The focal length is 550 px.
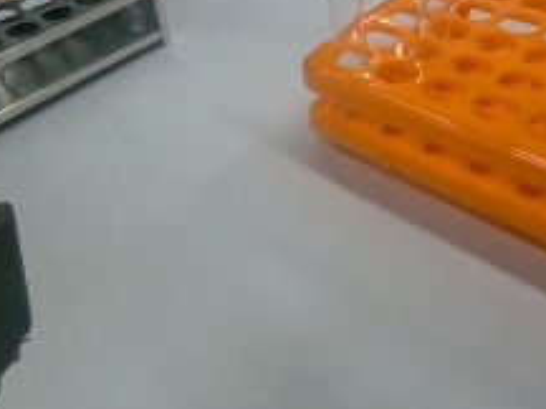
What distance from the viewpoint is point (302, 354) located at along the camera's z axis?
0.654ft

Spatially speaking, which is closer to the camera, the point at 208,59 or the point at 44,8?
the point at 44,8

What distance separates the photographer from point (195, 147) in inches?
11.40

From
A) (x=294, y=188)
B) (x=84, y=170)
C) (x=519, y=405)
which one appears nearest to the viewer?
(x=519, y=405)

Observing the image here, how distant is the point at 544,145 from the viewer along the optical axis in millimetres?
200

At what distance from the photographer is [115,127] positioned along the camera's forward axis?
1.009 feet

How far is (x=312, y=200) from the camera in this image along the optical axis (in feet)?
0.841

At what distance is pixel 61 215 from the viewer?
0.259 m

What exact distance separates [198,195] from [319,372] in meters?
0.108

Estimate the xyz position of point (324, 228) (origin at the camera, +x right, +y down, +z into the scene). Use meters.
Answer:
(0.023, 0.011, 0.243)

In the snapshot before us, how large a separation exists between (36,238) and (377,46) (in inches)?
7.10

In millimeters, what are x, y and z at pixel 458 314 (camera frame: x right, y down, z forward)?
(70, 42, 208)

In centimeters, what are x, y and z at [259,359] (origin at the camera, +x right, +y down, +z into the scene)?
(-0.5, 5.7, 19.9)

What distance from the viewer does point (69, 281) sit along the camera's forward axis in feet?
0.756

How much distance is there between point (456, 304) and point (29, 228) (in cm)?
19.2

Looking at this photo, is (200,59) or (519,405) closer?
(519,405)

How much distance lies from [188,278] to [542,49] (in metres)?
0.182

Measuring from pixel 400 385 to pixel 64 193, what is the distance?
18.3 centimetres

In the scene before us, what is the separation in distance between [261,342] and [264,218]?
0.213 ft

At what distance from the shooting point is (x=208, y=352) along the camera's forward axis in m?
0.202

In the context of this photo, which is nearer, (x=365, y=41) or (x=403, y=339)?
(x=403, y=339)

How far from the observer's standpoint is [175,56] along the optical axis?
14.13 inches

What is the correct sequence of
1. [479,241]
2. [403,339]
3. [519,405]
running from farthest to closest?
[479,241] → [403,339] → [519,405]
